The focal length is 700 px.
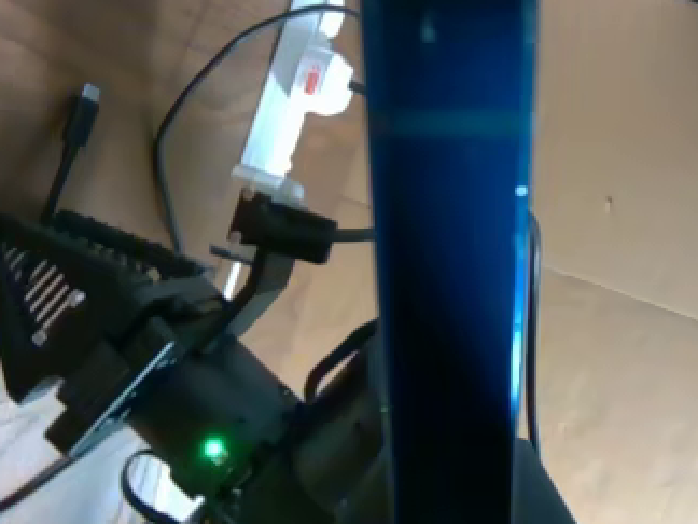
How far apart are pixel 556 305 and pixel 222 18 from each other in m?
0.67

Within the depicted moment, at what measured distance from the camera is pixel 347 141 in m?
0.94

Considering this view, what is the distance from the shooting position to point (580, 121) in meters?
0.95

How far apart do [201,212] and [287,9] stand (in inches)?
6.96

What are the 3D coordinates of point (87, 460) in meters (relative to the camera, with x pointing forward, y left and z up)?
(0.533, 0.179, -0.138)

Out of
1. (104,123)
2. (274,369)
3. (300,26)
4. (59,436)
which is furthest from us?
(274,369)

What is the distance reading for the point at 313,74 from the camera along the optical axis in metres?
0.56

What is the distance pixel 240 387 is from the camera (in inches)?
12.69

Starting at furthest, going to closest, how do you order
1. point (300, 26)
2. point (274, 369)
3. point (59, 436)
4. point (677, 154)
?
point (274, 369)
point (677, 154)
point (300, 26)
point (59, 436)

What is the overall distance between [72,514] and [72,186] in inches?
10.89

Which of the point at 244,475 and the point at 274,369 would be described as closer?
the point at 244,475

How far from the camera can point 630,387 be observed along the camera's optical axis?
96.3 centimetres

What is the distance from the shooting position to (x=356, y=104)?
0.93m

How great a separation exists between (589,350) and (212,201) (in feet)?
2.05

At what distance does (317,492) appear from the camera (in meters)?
0.29

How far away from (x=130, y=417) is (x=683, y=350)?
842 mm

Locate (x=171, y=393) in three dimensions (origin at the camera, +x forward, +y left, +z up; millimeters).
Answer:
(313, 72, -55)

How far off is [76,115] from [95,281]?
0.334ft

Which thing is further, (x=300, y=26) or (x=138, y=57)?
(x=300, y=26)

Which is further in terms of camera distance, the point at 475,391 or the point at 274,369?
the point at 274,369

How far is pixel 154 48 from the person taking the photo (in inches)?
15.97

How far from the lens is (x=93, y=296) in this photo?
0.30 metres

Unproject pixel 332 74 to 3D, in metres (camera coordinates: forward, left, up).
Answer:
(0.558, 0.011, 0.149)
